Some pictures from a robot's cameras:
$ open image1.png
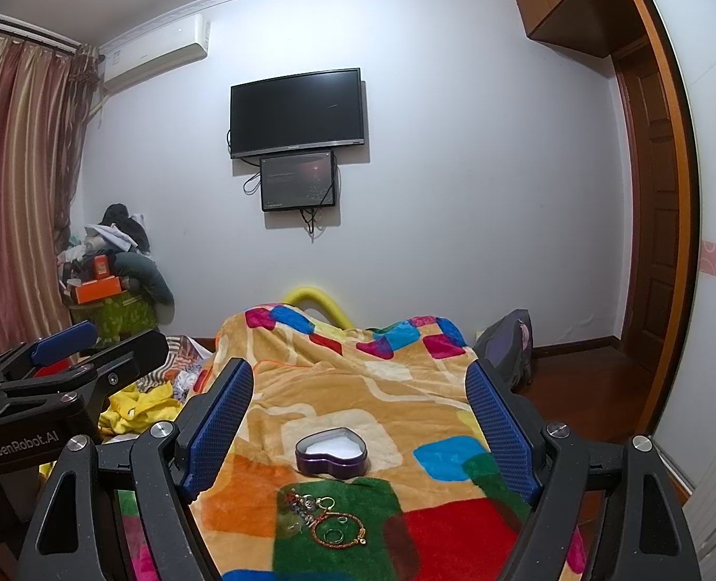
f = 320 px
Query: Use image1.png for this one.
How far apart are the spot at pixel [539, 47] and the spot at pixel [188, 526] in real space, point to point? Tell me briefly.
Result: Just about 2.31 m.
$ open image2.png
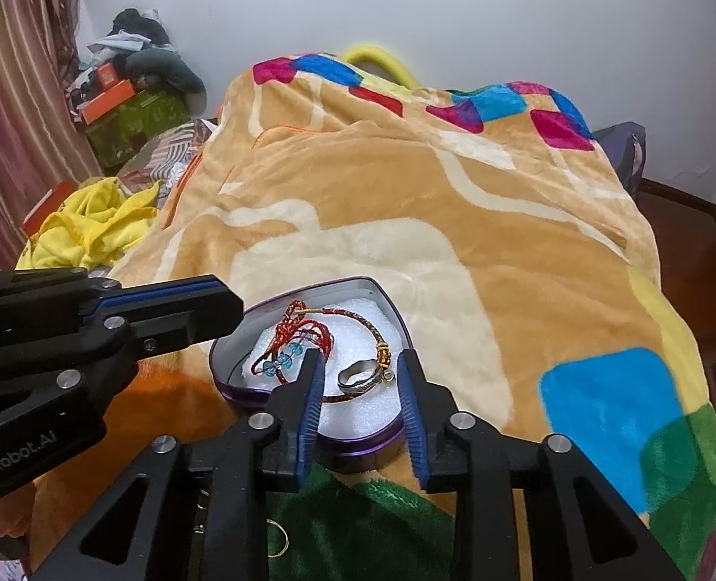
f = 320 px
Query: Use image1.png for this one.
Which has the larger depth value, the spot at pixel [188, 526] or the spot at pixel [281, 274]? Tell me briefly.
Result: The spot at pixel [281, 274].
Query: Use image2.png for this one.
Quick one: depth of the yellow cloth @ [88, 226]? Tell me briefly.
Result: Close to 0.44 m.
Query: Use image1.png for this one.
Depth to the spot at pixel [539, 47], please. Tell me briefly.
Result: Looks like 1.33 m.
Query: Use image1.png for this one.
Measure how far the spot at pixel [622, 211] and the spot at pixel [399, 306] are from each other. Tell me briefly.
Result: Looks like 1.62 m.
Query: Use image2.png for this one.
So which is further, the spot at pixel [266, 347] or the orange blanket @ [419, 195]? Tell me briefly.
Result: It would be the orange blanket @ [419, 195].
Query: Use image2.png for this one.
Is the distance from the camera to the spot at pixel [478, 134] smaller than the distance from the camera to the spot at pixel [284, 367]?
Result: no
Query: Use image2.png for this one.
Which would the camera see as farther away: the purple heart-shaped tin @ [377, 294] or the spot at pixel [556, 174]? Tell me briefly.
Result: The spot at pixel [556, 174] is deeper.
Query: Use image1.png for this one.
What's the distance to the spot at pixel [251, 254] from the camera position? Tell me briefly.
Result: Estimated at 1.71 m.
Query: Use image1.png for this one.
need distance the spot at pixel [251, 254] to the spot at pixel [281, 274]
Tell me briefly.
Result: Around 0.20 m.
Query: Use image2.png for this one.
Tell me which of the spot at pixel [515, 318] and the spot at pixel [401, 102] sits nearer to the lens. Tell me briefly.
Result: The spot at pixel [515, 318].
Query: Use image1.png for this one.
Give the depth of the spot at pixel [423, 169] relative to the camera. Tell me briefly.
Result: About 1.56 m.
